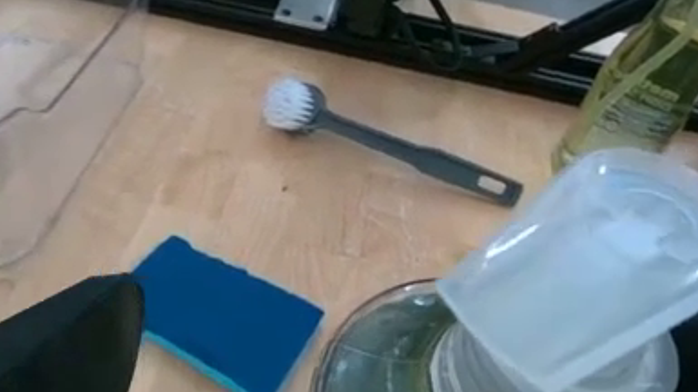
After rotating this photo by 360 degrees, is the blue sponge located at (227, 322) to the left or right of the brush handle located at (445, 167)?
left
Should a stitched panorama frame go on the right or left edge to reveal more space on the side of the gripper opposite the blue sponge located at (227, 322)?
right
